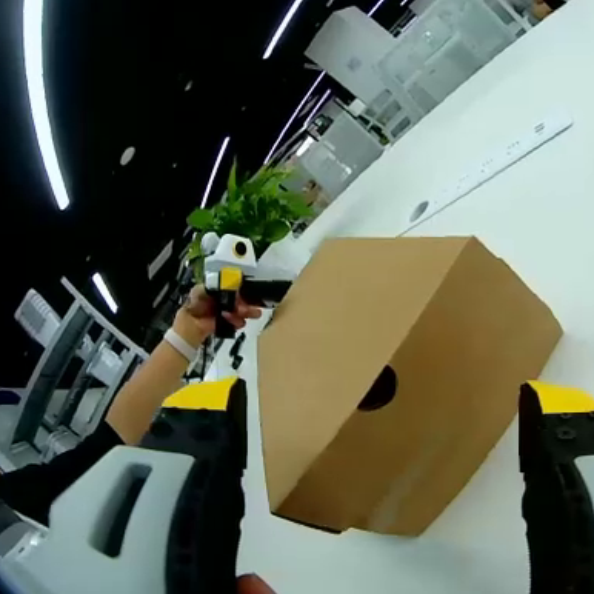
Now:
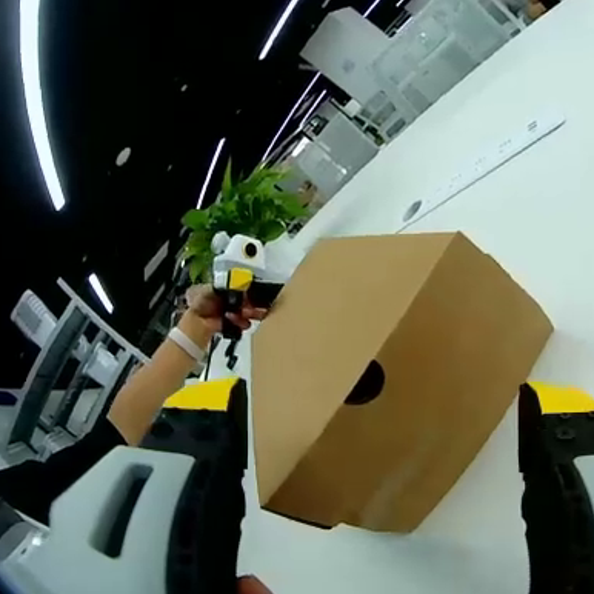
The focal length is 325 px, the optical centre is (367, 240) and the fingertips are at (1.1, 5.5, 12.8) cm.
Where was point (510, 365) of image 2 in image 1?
[519, 369]
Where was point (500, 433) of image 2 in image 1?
[507, 436]
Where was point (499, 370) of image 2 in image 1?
[508, 373]
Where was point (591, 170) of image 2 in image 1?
out of view
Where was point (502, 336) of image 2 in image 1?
[512, 340]
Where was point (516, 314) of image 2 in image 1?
[526, 318]
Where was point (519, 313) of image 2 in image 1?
[529, 317]
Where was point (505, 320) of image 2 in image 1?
[515, 325]
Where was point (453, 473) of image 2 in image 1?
[461, 476]
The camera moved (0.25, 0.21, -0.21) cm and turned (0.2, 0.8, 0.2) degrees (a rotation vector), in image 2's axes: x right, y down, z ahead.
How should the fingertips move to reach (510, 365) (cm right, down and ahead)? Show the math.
Match in image 1: (519, 369)
Lens distortion: too large to triangulate
Depth by eye: about 16.5 cm
Right of the camera: about 8.2 cm
Down from the camera: about 7.2 cm
Offset = (right, down, depth) - fingertips = (8.2, 7.2, 16.5) - (1.1, 5.5, 12.8) = (7.1, 1.7, 3.7) cm
Would closing now pinch that exact spot? no
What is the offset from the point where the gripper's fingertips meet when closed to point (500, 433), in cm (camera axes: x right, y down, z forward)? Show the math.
Match in image 1: (507, 436)
Lens distortion: too large to triangulate
Depth by eye: about 16.1 cm
Right of the camera: about 8.1 cm
Down from the camera: about 11.8 cm
Offset = (right, down, depth) - fingertips = (8.1, 11.8, 16.1) - (1.1, 5.5, 12.8) = (7.0, 6.3, 3.3) cm
Would closing now pinch that exact spot? no
